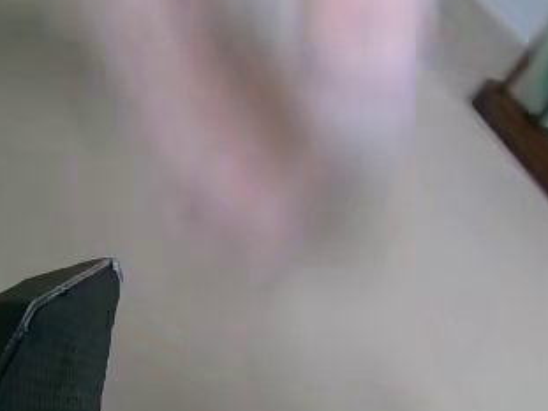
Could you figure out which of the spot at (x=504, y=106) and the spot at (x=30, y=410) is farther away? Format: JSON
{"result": "spot at (x=504, y=106)"}
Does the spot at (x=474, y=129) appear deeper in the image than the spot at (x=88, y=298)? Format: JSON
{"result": true}
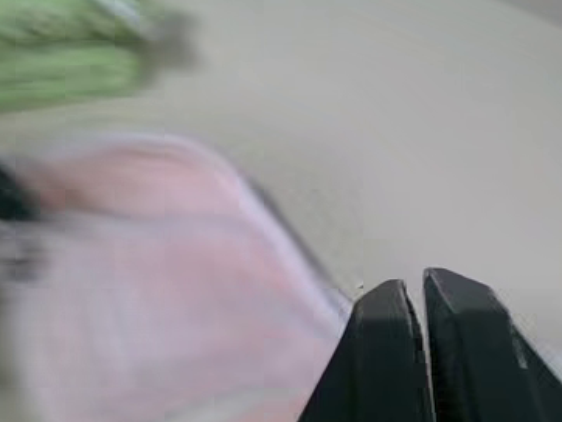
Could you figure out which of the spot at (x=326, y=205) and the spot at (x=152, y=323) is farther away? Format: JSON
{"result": "spot at (x=326, y=205)"}
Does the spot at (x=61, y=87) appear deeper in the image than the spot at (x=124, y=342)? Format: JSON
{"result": true}
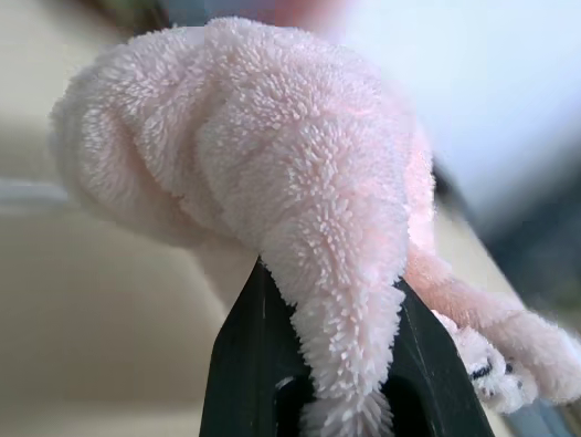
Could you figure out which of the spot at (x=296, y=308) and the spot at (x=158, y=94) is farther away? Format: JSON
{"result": "spot at (x=158, y=94)"}
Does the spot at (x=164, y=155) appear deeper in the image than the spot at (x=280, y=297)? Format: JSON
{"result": true}
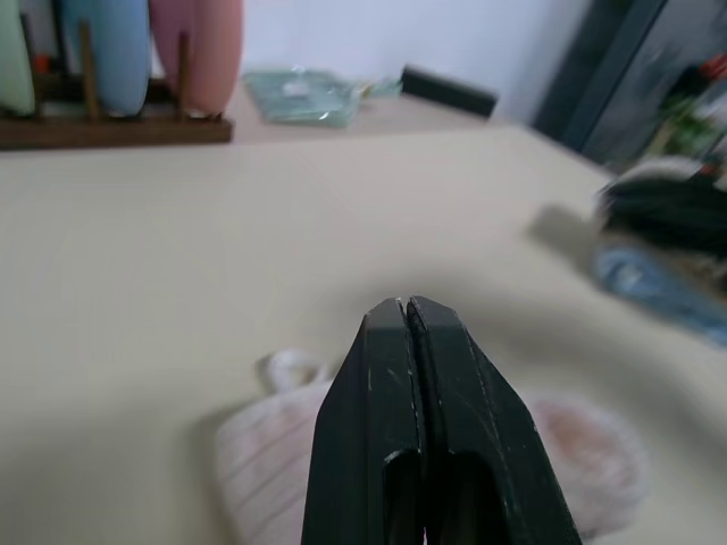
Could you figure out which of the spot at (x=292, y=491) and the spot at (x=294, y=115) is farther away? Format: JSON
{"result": "spot at (x=294, y=115)"}
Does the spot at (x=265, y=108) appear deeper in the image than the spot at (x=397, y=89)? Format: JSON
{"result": false}
